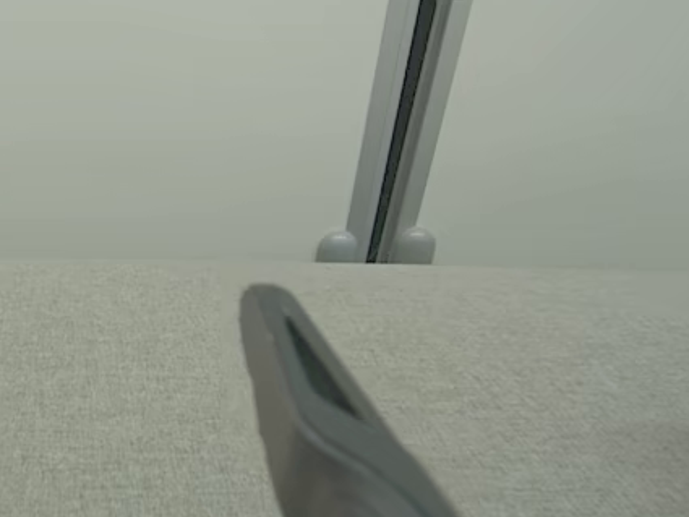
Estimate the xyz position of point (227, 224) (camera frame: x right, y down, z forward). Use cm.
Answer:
(-11.5, -3.4, 79.0)

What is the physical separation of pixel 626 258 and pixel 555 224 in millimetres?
94

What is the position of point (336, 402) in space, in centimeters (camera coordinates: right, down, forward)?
(-0.1, 1.6, 9.1)

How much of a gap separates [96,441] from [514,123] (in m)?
0.65

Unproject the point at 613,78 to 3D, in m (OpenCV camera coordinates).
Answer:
(0.247, -0.173, 0.854)

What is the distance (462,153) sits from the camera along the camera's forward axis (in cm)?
84.8

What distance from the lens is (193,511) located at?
26.6cm

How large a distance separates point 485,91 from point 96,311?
54.1cm

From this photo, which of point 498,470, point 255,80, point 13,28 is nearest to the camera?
point 498,470

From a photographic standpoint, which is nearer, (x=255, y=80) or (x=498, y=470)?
(x=498, y=470)

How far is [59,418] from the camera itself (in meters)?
0.29

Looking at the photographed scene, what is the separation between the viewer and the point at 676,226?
3.148 ft

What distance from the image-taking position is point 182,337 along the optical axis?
1.206 feet

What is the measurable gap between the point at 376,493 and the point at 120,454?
0.23 meters

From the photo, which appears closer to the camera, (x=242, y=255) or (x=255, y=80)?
(x=255, y=80)

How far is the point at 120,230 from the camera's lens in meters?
0.75

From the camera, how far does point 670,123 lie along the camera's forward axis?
897 millimetres

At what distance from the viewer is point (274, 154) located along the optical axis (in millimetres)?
773

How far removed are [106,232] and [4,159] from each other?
12.4 cm

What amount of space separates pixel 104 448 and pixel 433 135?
0.60 meters

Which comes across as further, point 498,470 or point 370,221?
point 370,221

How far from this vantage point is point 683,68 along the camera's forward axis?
2.857ft

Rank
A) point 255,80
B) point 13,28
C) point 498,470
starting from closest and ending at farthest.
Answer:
point 498,470
point 13,28
point 255,80
